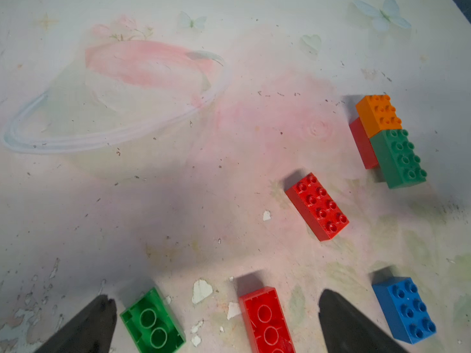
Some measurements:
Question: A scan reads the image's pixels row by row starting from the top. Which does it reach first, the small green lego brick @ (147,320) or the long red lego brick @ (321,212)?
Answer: the long red lego brick

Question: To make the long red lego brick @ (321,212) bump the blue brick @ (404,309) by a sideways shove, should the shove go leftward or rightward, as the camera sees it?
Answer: rightward

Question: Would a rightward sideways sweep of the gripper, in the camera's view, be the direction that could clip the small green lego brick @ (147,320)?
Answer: no

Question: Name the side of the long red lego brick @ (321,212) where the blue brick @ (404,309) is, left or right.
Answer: right

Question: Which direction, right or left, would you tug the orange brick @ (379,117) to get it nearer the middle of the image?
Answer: left

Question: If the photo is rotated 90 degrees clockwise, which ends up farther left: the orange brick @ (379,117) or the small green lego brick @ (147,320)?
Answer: the small green lego brick

